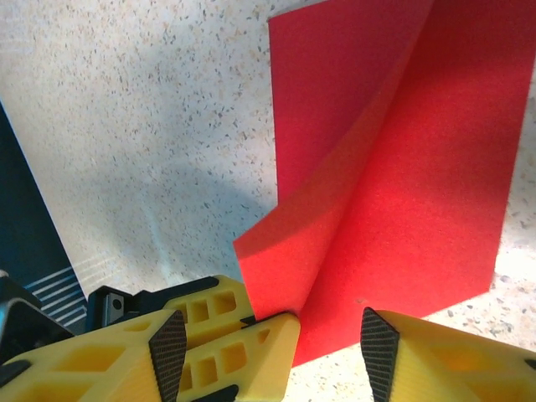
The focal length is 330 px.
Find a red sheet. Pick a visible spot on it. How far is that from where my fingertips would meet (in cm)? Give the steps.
Where the fingertips would meet: pixel (274, 326), depth ≈ 9.3 cm
Red sheet: pixel (399, 113), depth ≈ 11.5 cm
Ahead = object depth - fingertip depth = 11.5 - 9.3 = 2.2 cm
Right of the fingertips ≈ 4.5 cm
Down from the fingertips ≈ -6.7 cm
Total distance = √(ahead² + right² + down²) = √(2.2² + 4.5² + (-6.7)²) = 8.4 cm
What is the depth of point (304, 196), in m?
0.124
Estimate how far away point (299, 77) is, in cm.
13.8
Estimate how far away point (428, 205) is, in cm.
12.0
